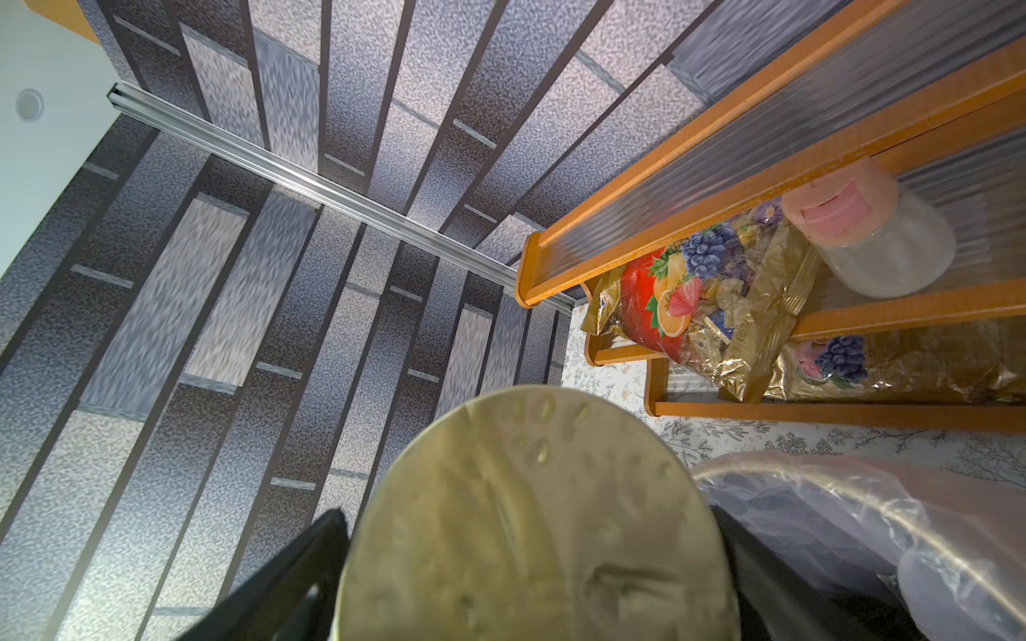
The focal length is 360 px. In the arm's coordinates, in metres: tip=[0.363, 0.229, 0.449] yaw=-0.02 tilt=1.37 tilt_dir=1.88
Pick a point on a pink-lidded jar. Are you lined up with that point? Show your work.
Pink-lidded jar: at (881, 236)
Where the gripper would land if lowered straight down: (905, 600)
Gap right in the picture: about 0.096 m (as if seen from straight overhead; perspective puts the point's pixel left of the landing spot)
Gap up in the picture: about 0.169 m
Picture right, in the arm's axes = (cos(yaw), sin(yaw)) = (cos(-0.02), sin(-0.02)) = (1.000, -0.020)
Picture up, in the arm's axes = (-sin(yaw), cos(yaw)) = (0.020, 1.000)
Move = gap right * picture right + gap up * picture up = 0.096 * (1.000, -0.020) + 0.169 * (0.020, 1.000) = (0.099, 0.167) m
Goal = tip + move = (0.363, 0.229) + (0.099, 0.167) = (0.462, 0.396) m
Distance to move = sqrt(0.099^2 + 0.167^2) = 0.194 m
Lined up (within 0.02 m)? 0.194 >= 0.02, so no
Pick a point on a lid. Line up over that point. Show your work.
Lid: at (839, 208)
Where the gripper would land if lowered straight down: (905, 600)
Gap right in the picture: about 0.091 m (as if seen from straight overhead; perspective puts the point's pixel left of the landing spot)
Gap up in the picture: about 0.171 m
Picture right, in the arm's axes = (cos(yaw), sin(yaw)) = (cos(-0.02), sin(-0.02)) = (1.000, -0.020)
Picture up, in the arm's axes = (-sin(yaw), cos(yaw)) = (0.020, 1.000)
Move = gap right * picture right + gap up * picture up = 0.091 * (1.000, -0.020) + 0.171 * (0.020, 1.000) = (0.094, 0.169) m
Goal = tip + move = (0.363, 0.229) + (0.094, 0.169) = (0.457, 0.398) m
Distance to move = sqrt(0.094^2 + 0.169^2) = 0.193 m
Lined up before the move (within 0.02 m)? 0.193 >= 0.02, so no
